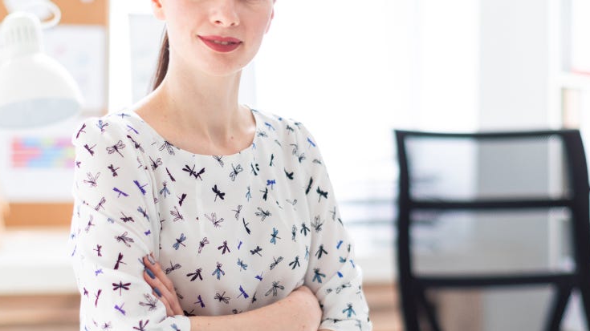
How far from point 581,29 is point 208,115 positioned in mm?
1805

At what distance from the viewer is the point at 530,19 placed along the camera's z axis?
336cm

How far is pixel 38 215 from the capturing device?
3322mm

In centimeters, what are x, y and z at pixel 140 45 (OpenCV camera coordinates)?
(-29, -23, 197)

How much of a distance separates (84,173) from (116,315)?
184 millimetres

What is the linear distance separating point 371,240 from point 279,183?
200 cm

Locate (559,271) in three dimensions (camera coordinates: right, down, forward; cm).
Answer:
(58, 23, 229)

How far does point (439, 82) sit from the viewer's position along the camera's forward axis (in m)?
3.52

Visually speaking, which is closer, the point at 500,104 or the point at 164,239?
the point at 164,239

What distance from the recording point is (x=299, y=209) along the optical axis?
4.82ft

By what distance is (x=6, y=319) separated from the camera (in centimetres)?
305

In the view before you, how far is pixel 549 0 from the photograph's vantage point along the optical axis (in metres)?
3.29

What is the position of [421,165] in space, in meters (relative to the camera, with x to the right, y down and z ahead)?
(0.28, 0.00, 2.29)

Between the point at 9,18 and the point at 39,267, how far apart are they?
121cm

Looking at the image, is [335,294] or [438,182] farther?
[438,182]

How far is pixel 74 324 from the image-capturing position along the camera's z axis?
310cm

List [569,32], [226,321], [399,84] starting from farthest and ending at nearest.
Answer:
[399,84]
[569,32]
[226,321]

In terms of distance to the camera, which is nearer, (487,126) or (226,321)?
(226,321)

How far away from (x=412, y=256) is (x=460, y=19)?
4.54 ft

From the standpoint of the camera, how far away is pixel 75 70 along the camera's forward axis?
3234mm

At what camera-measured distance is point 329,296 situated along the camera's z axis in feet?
4.92

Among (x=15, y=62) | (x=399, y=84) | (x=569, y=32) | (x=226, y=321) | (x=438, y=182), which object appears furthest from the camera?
(x=399, y=84)

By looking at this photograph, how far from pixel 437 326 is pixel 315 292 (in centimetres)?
79
